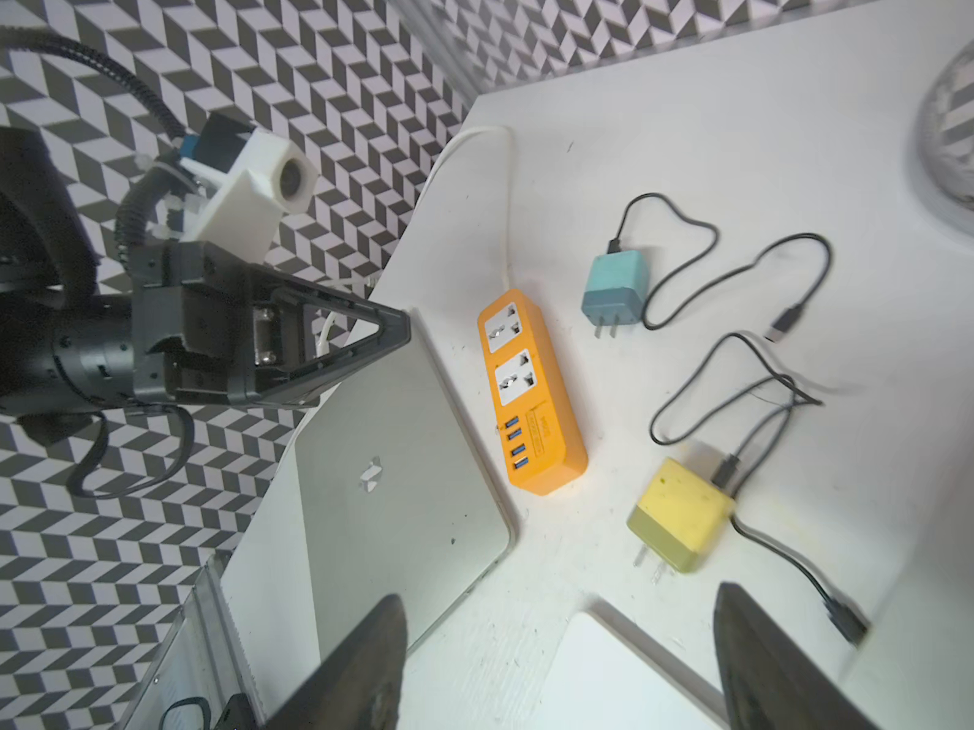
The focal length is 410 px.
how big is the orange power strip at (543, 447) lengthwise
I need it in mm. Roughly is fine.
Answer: It comes to about 157 mm.
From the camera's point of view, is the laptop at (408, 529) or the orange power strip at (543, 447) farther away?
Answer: the laptop
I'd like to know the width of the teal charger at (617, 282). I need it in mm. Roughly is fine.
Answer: Somewhere near 44 mm.
